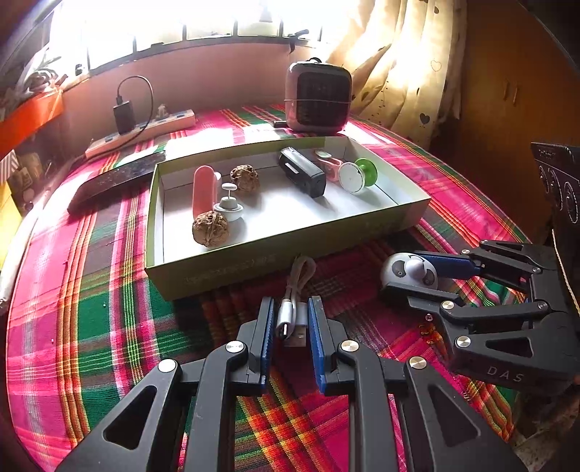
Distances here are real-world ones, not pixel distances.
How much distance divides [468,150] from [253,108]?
94.4cm

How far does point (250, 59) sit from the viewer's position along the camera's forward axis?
45.2 centimetres

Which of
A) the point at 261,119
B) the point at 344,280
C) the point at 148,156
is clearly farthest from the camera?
the point at 261,119

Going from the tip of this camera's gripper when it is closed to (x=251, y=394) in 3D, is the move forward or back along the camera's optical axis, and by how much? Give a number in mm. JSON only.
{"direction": "back", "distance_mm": 64}

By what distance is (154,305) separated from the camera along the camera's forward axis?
5.16 inches

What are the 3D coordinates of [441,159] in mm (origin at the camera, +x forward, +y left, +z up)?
(839, -736, 422)

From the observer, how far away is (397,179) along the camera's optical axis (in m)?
0.217

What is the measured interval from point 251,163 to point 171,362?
22.5 cm

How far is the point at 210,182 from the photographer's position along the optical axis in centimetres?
17.3

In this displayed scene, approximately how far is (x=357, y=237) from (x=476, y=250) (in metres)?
0.100

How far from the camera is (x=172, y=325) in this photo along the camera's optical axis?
0.407ft

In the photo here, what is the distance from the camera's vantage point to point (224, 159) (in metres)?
0.225

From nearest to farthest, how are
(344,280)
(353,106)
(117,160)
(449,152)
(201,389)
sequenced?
(201,389) < (344,280) < (117,160) < (353,106) < (449,152)

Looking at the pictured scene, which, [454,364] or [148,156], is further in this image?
[148,156]

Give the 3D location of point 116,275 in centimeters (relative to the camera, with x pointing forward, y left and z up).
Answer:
(14.2, 14.2, -2.4)

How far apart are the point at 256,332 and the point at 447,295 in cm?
10.5

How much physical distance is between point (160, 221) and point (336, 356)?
0.173 metres

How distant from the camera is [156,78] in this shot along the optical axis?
37.5cm

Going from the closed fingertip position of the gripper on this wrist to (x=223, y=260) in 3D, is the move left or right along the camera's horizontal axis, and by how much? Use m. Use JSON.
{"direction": "left", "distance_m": 0.038}

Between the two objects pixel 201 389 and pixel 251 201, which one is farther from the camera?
pixel 251 201

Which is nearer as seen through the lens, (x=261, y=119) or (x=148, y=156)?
(x=148, y=156)

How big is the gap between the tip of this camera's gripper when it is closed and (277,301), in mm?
14

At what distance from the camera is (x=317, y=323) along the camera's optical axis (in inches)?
3.75

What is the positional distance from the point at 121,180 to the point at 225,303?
22.2 centimetres

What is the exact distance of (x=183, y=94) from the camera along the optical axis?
441mm

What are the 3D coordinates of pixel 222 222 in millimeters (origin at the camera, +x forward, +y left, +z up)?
(156, 49, 17)

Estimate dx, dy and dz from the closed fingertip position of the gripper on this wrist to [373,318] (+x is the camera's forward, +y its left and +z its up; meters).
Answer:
(0.007, -0.057, -0.014)
